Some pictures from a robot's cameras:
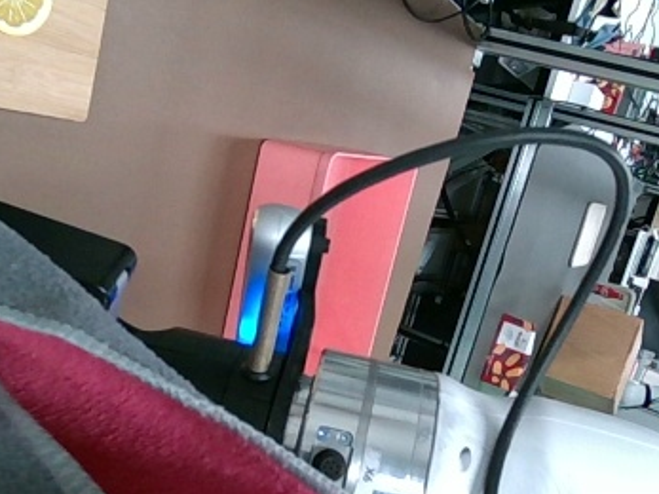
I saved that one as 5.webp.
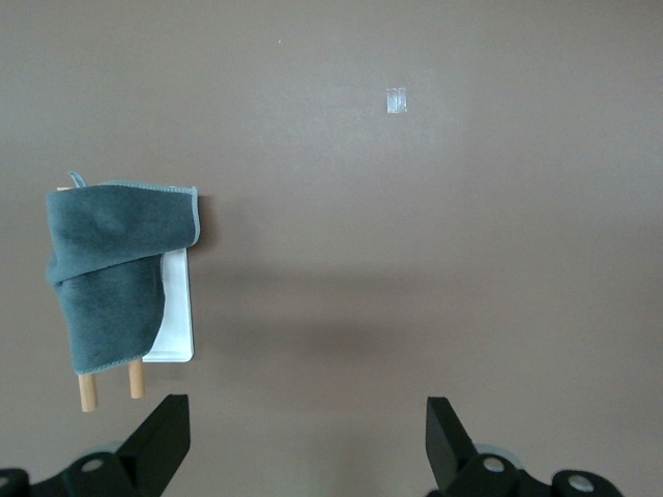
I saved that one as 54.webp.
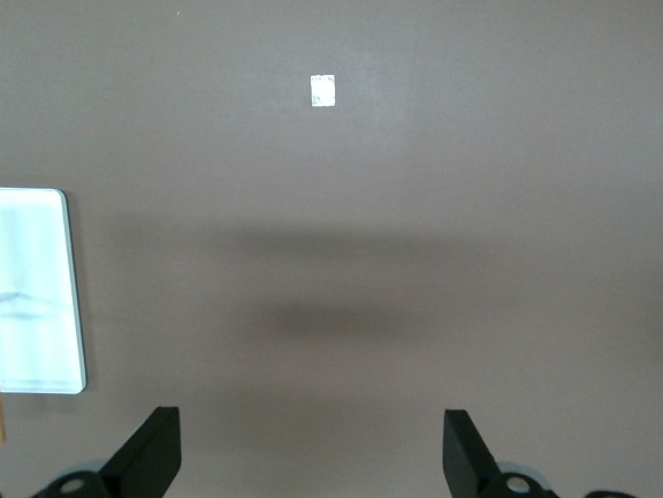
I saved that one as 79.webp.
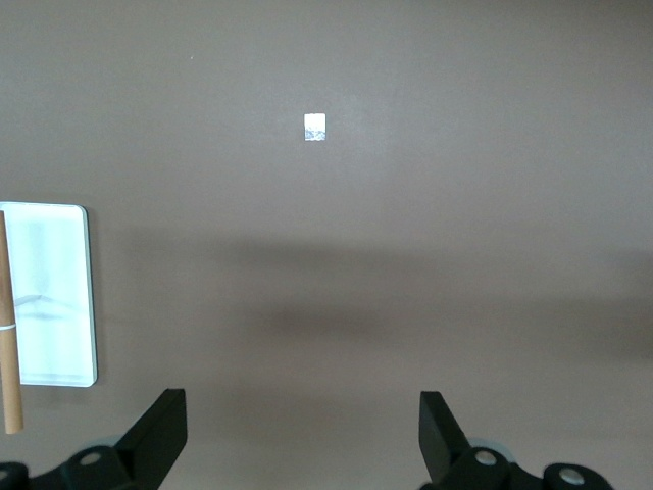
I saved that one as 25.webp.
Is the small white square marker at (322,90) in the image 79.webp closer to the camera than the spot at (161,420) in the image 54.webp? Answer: No
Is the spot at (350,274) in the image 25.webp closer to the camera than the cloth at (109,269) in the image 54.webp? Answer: No
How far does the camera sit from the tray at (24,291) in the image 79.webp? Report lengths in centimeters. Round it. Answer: About 51 cm
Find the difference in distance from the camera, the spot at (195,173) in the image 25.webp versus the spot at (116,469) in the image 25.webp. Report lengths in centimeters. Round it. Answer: About 38 cm
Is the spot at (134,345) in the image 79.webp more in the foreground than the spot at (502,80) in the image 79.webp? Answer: No
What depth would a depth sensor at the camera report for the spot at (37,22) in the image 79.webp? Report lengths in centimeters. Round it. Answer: About 45 cm
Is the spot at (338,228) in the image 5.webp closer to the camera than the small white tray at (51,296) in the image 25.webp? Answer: No
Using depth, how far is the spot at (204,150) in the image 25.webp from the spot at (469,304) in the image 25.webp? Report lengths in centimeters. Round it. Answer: About 38 cm
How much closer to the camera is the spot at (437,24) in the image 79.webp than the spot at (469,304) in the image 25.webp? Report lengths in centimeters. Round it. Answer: 7 cm
